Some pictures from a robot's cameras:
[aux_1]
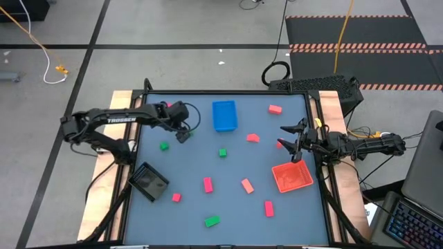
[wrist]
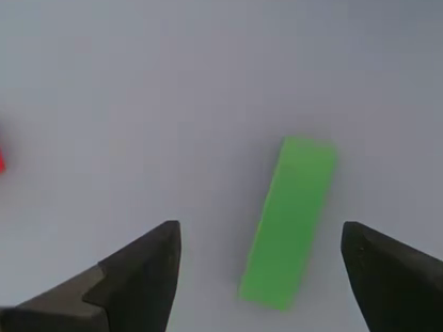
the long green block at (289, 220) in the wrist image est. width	2.5 centimeters
